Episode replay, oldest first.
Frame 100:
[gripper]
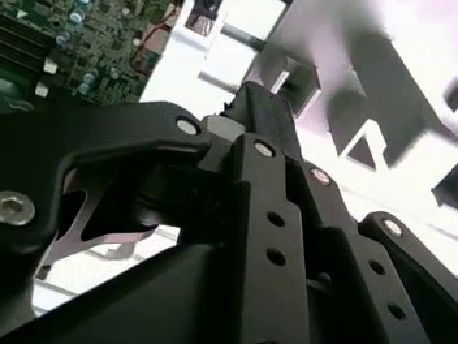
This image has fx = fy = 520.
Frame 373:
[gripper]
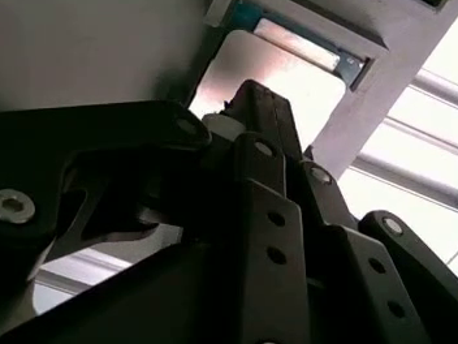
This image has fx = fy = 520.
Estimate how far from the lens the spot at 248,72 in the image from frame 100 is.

38.2 cm

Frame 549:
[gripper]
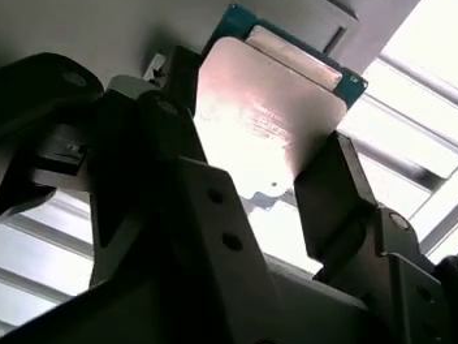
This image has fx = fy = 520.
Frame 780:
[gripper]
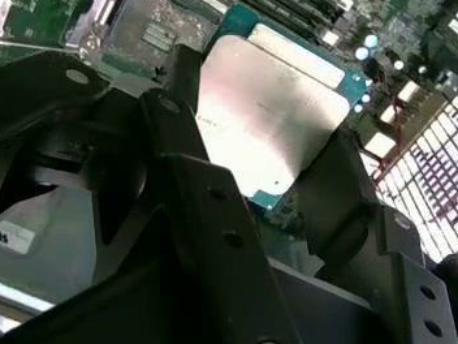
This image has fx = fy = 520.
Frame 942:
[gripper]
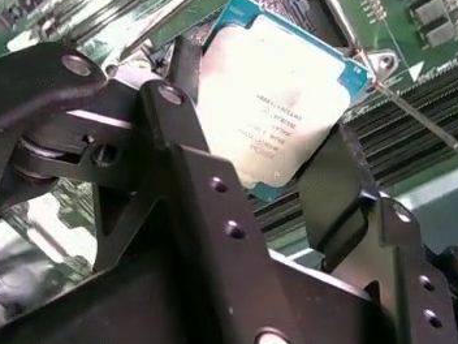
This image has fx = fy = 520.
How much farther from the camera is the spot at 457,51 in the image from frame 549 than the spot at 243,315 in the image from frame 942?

14.1 cm

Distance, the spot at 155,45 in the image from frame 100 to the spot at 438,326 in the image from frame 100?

26.2 cm

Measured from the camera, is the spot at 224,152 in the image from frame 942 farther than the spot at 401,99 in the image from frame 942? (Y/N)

N

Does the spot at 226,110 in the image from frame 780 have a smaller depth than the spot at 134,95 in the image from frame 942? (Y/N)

N

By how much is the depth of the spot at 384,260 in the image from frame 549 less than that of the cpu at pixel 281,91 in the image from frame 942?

3.6 cm

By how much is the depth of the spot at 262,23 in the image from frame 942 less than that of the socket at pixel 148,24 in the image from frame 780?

17.8 cm

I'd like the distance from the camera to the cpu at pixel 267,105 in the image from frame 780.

14.4 cm

